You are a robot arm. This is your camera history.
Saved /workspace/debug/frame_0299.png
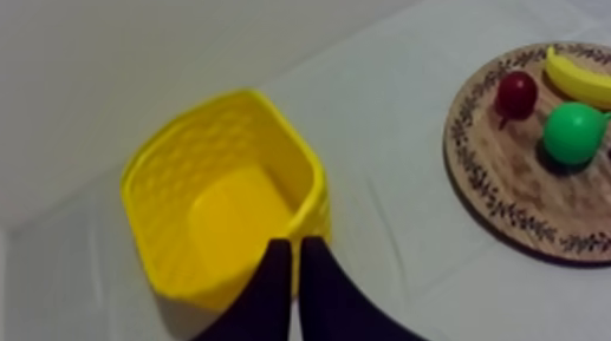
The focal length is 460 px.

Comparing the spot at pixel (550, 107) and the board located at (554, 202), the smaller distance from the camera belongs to the board located at (554, 202).
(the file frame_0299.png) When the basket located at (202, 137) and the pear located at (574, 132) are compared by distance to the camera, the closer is the pear.
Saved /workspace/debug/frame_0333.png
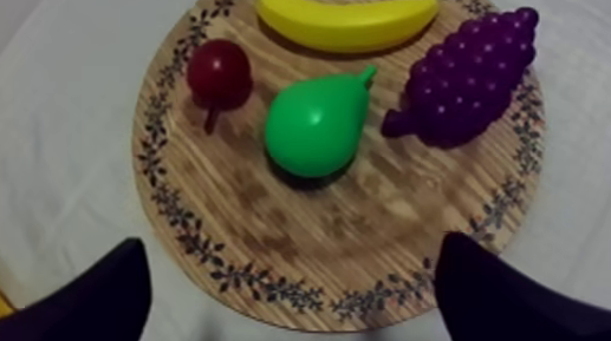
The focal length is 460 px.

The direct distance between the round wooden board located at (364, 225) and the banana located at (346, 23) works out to 0.151 meters.
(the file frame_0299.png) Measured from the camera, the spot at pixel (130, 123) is 0.653 meters away.
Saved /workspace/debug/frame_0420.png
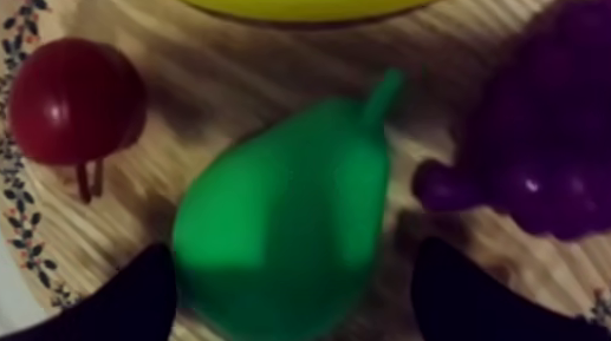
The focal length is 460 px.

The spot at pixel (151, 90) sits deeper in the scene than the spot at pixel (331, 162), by 0.052 meters.
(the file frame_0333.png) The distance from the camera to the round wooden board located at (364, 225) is 0.324 meters.
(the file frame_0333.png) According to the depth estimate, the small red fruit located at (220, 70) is 0.330 meters from the camera.
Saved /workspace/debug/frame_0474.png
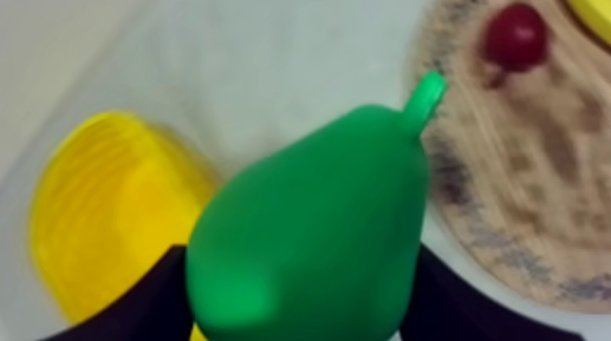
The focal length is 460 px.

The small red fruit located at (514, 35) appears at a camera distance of 0.297 meters.
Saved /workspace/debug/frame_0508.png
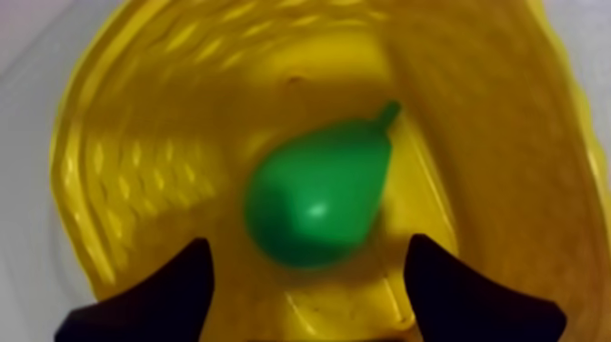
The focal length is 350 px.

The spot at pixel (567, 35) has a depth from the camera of 0.171 meters.
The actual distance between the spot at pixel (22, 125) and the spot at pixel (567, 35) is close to 0.489 meters.
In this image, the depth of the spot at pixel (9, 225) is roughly 0.303 meters.
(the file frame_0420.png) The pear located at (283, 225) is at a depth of 0.121 meters.
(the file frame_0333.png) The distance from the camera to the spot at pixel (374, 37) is 0.337 meters.
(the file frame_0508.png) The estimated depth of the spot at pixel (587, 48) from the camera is 0.168 meters.
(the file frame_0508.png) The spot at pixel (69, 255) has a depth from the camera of 0.277 meters.
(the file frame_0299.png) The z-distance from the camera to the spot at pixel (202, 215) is 0.568 meters.
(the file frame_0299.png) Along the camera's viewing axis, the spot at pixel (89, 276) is 0.567 meters out.
